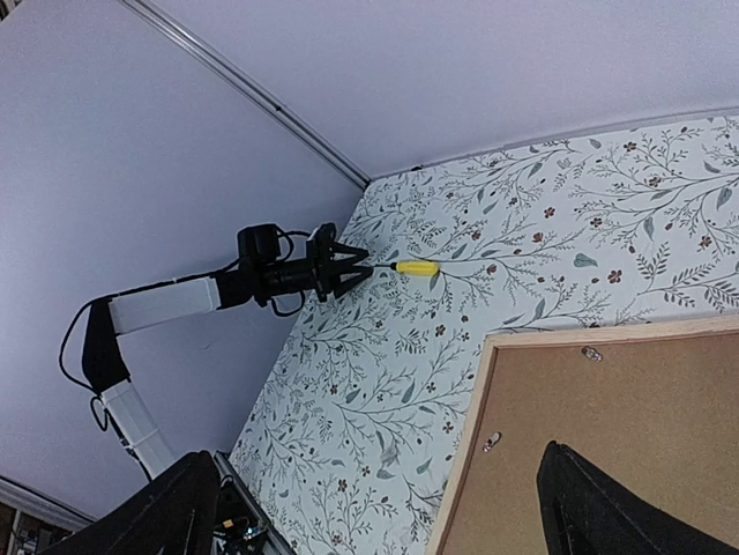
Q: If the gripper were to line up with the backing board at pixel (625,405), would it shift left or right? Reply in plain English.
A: Horizontally, the backing board at pixel (625,405) is offset from the gripper to the right.
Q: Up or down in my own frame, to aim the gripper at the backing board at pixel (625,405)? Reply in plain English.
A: To aim directly at the backing board at pixel (625,405), the end effector must shift, in its own frame, down.
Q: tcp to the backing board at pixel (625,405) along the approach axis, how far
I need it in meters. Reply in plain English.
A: The fingertips would draw even with the backing board at pixel (625,405) after a forward move of 0.142 m.
